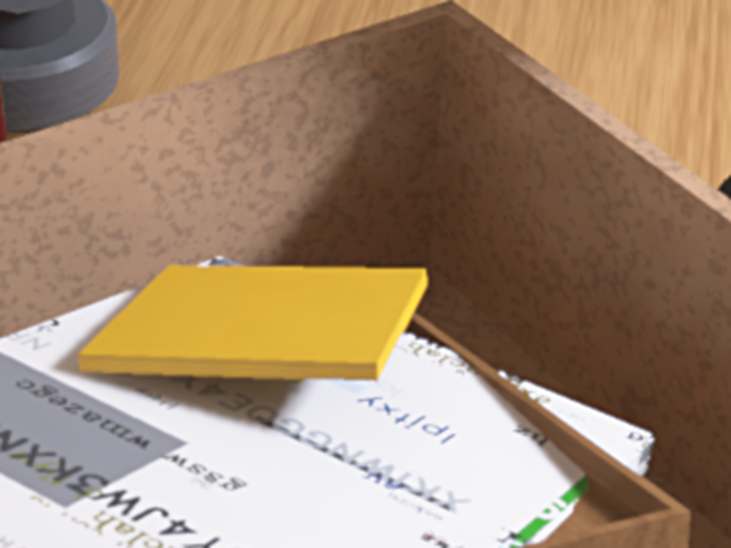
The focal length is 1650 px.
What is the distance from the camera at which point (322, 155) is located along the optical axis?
23.89 inches

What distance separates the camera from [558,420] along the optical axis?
48.1 cm

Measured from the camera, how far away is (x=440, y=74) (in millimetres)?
619

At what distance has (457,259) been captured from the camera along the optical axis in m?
0.657
